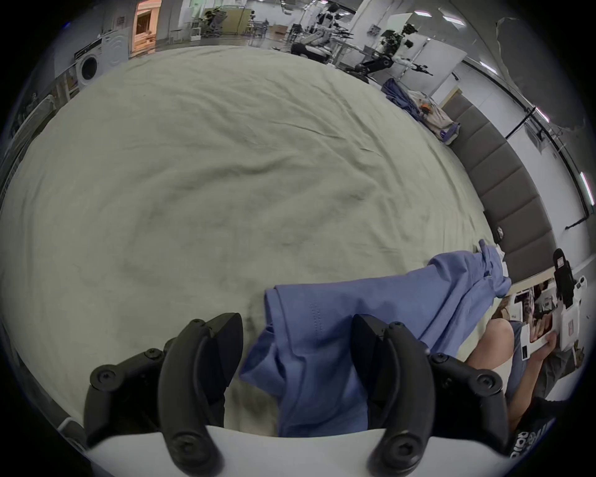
Q: Between the spot at pixel (159, 200) and the spot at pixel (183, 142), which is nearer the lens?
A: the spot at pixel (159, 200)
Q: Checking: how far is the spot at pixel (159, 200) from the spot at pixel (374, 167)?
A: 10.4in
Q: I'd like the distance from the camera to the spot at pixel (196, 258).
A: 4.3in
Q: Looking at this photo, is the spot at pixel (374, 167) farther from the camera than the spot at pixel (325, 204)?
A: yep
Q: Depth estimate for the spot at pixel (197, 211), please.
A: 4.8in
